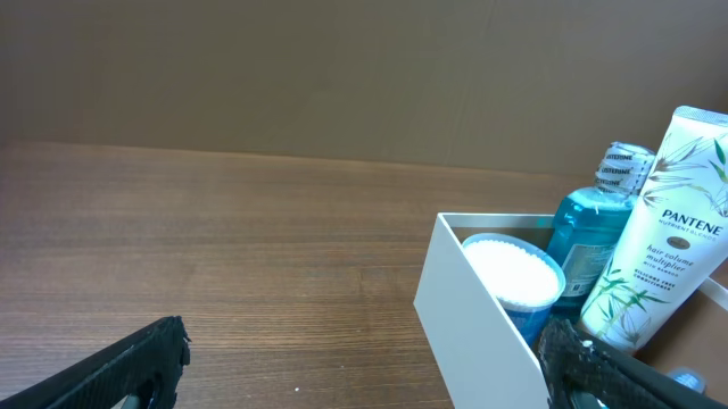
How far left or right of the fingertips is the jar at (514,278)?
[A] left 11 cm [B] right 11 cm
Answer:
B
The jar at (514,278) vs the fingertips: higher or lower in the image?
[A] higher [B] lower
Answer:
A
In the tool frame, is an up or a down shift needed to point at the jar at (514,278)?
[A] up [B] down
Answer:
B
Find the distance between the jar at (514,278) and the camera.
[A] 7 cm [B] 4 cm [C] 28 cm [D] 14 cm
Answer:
C
